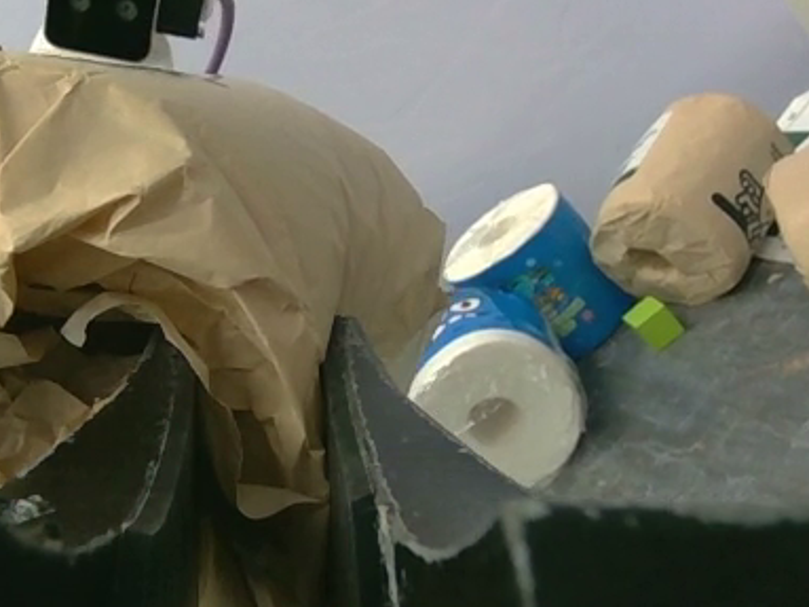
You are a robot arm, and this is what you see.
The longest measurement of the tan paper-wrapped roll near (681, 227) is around 0.146 m.
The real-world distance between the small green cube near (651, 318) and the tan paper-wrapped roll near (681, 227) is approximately 0.067 m.
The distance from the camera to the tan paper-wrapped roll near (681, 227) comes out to 0.581 m.
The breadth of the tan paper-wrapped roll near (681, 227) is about 0.094 m.
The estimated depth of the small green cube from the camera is 0.607 m.
